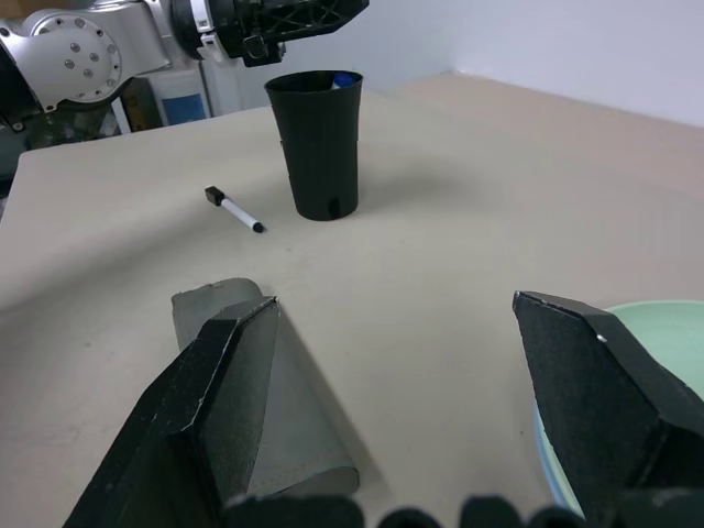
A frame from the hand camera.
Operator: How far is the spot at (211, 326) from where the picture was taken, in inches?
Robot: 3.1 in
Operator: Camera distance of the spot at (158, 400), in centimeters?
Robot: 6.4 cm
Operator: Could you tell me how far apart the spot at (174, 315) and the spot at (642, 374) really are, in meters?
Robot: 0.243 m
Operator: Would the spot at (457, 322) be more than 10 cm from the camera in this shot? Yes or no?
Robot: yes
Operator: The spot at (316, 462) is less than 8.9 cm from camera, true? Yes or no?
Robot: no
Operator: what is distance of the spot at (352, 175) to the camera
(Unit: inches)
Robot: 14.2 in
